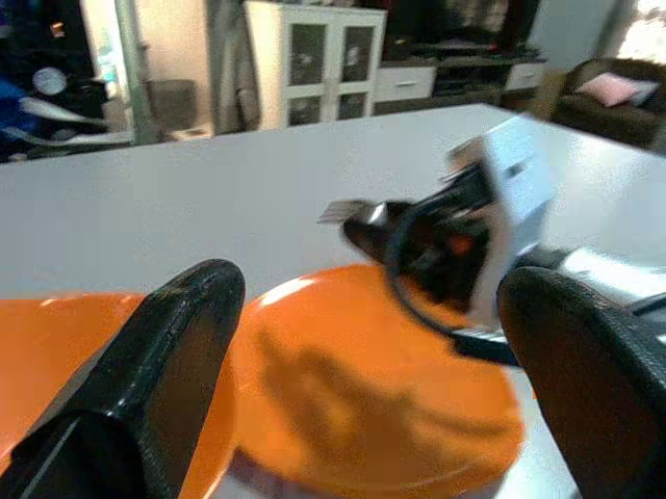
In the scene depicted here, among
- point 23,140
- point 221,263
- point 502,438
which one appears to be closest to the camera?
point 221,263

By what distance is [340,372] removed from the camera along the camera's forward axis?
11.85 inches

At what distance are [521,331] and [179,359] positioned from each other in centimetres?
7.2

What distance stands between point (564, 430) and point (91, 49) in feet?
3.892

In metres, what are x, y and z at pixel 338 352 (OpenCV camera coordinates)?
(-0.001, 0.078, 0.316)

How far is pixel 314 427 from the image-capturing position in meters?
0.260

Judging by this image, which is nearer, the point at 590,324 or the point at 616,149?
the point at 590,324

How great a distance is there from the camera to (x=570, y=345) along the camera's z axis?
0.249 feet

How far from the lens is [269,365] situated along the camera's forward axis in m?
0.294

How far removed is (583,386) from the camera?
0.072 m

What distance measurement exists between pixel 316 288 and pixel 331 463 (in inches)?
6.21

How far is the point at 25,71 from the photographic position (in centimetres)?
79.0

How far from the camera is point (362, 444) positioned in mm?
254

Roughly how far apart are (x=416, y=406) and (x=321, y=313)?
0.108 m

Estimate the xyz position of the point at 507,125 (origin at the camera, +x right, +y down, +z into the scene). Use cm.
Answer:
(7.7, -5.8, 19.2)

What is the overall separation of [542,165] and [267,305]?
22.7 cm

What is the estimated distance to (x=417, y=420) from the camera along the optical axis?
27.3 cm

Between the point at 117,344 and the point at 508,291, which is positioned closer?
the point at 117,344

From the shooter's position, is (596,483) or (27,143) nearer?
(596,483)

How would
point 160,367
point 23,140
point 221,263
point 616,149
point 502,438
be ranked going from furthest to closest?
point 616,149, point 23,140, point 502,438, point 221,263, point 160,367

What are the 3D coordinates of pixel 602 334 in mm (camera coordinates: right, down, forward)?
(43, 14, 69)

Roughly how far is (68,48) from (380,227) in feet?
3.449

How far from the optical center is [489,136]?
0.605 feet
